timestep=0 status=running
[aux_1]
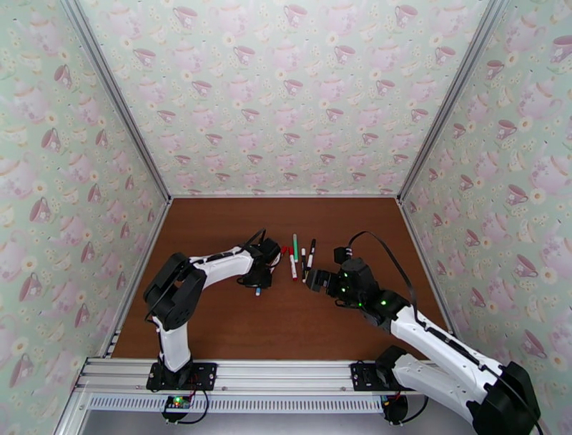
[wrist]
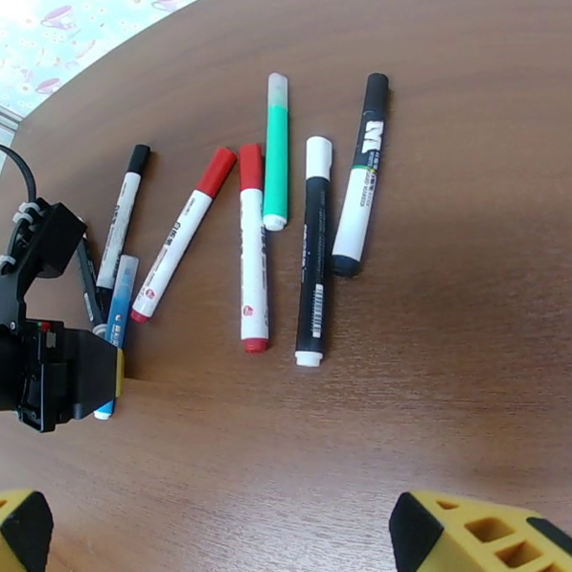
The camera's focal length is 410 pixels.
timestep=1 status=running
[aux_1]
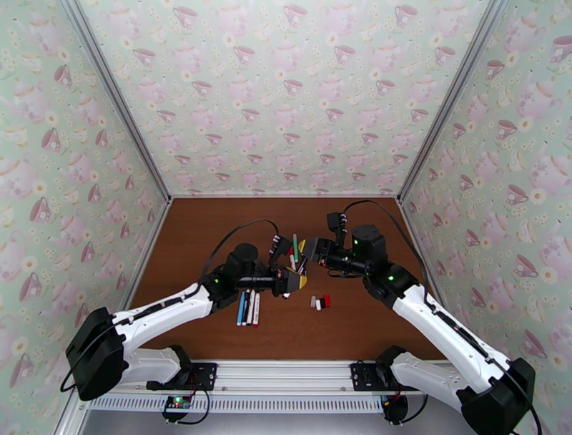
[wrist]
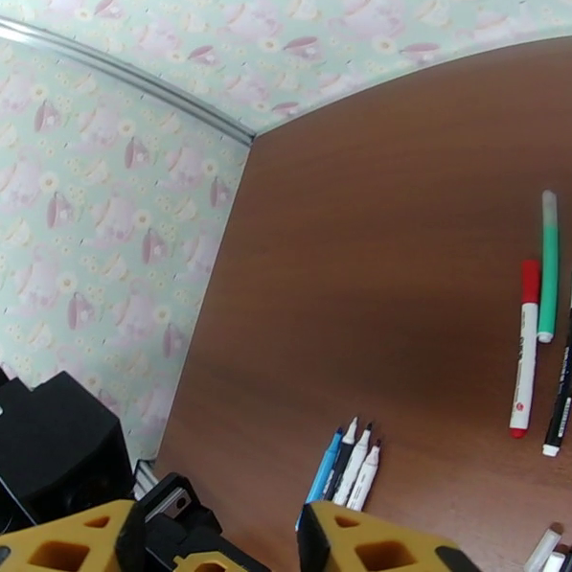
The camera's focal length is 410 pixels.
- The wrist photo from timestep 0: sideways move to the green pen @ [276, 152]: Right 0.03 m
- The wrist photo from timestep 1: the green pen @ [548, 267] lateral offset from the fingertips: Right 0.26 m
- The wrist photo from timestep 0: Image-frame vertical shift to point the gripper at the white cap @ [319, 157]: Up
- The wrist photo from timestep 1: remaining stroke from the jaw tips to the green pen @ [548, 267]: 0.18 m
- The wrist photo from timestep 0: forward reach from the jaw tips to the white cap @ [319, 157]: 0.20 m
